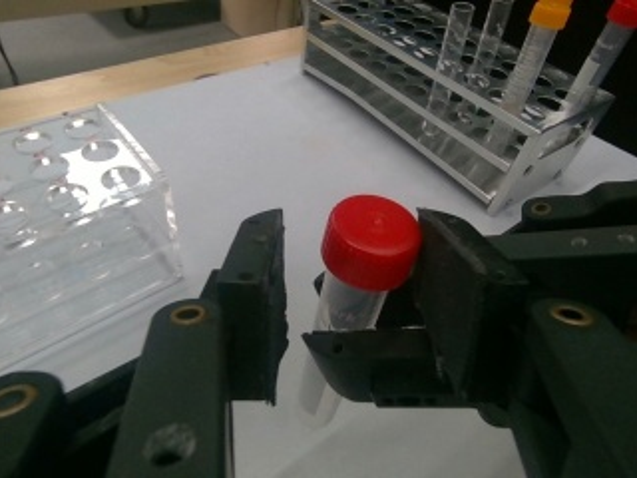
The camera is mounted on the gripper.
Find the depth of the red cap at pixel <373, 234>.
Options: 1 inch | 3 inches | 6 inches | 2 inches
3 inches

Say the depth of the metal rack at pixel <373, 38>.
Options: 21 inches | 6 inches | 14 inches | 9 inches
14 inches

